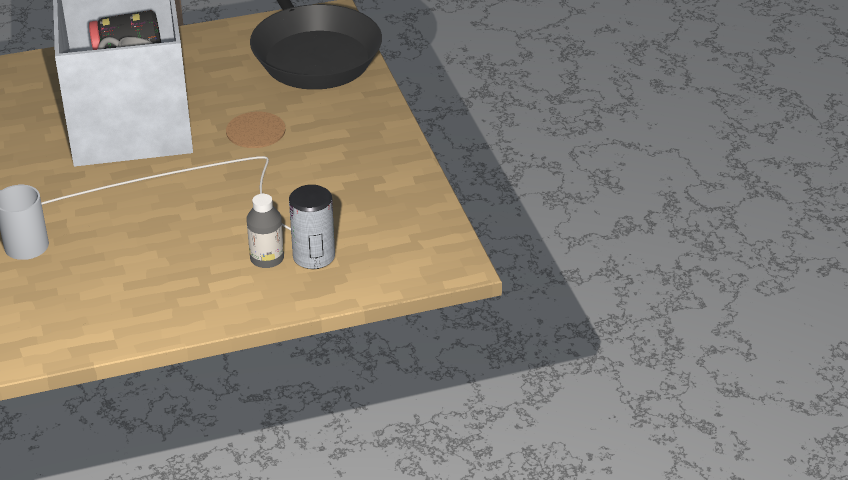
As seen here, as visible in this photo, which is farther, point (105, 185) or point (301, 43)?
point (301, 43)

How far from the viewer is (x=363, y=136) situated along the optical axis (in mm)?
2858

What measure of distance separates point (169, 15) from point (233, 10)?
1.98 m

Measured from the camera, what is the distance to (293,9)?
3.09 metres

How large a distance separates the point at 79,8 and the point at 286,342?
113.6cm

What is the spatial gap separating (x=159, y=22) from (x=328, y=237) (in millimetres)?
666

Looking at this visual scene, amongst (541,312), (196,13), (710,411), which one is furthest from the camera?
(196,13)

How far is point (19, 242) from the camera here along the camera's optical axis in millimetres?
2586

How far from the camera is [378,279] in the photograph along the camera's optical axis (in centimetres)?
256.9

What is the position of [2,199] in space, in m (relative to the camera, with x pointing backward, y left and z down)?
(-2.595, 0.657, -0.063)

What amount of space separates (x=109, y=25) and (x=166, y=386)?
3.626 ft

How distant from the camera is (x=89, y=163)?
279.7 cm

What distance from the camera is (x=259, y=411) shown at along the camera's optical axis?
3.66m

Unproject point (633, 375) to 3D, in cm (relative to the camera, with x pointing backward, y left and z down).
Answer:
(-374.2, -47.1, 30.5)

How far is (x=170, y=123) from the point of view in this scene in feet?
9.11

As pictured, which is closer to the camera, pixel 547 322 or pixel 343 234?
pixel 343 234

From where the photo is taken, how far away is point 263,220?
2.54 m
